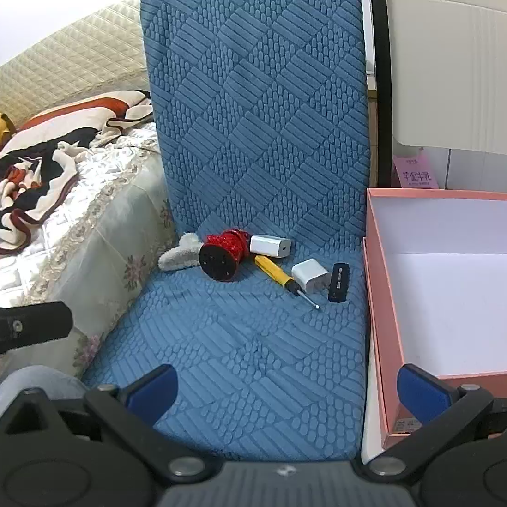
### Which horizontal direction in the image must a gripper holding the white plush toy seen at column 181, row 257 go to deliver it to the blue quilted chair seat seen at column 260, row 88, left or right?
right

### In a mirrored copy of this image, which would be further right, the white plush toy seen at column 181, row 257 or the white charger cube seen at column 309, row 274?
the white plush toy

